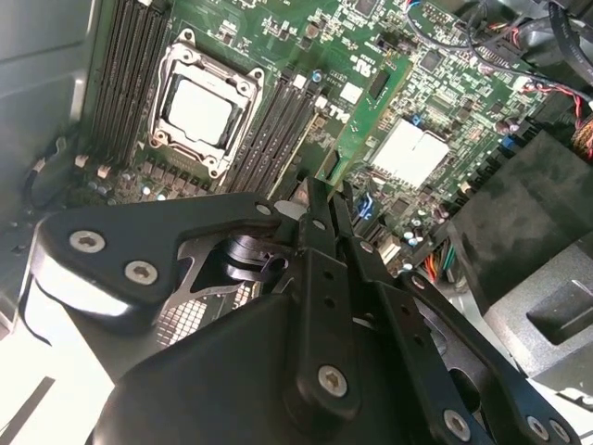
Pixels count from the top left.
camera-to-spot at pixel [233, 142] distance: 11.9 in
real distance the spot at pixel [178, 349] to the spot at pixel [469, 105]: 10.6 in
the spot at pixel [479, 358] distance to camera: 3.8 in
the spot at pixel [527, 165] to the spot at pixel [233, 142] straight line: 8.4 in
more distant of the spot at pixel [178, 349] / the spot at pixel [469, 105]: the spot at pixel [469, 105]
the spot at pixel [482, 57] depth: 9.0 in
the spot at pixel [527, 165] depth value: 9.4 in
